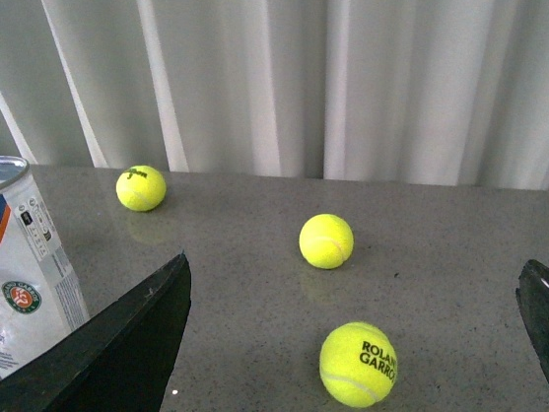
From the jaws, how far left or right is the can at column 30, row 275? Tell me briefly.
Roughly 210 millimetres to the left.

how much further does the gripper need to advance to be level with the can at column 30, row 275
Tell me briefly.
About 127 millimetres along the axis.

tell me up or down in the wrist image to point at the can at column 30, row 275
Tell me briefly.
Head down to aim at the can at column 30, row 275.

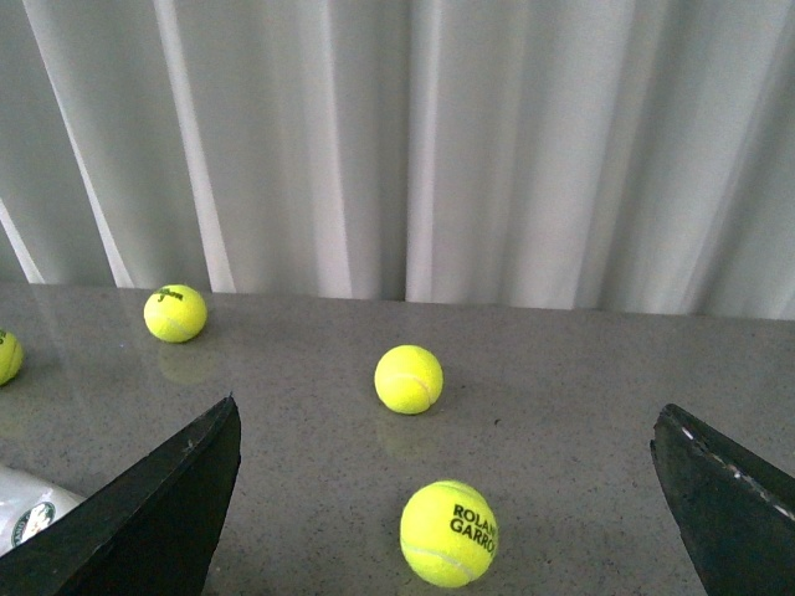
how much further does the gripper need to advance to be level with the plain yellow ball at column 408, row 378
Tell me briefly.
About 291 millimetres along the axis.

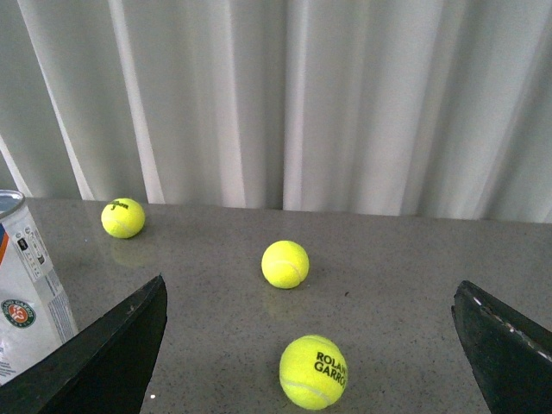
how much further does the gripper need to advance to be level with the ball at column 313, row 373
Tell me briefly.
About 125 millimetres along the axis.

